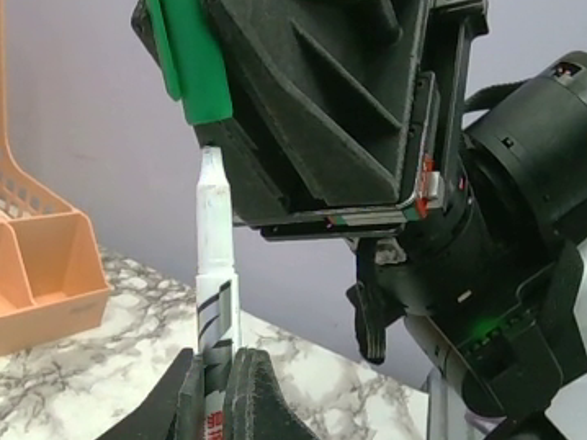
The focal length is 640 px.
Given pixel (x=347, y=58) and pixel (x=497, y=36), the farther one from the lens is pixel (x=497, y=36).
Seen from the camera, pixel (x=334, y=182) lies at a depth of 18 cm.
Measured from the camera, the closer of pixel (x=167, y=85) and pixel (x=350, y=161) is pixel (x=167, y=85).
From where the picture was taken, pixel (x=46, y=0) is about 72 cm away.
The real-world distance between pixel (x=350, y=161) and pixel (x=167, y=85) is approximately 5 cm.
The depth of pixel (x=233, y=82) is 15 cm.
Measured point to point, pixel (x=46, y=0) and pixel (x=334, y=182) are 65 cm apart.
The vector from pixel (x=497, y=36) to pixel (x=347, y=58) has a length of 48 cm.
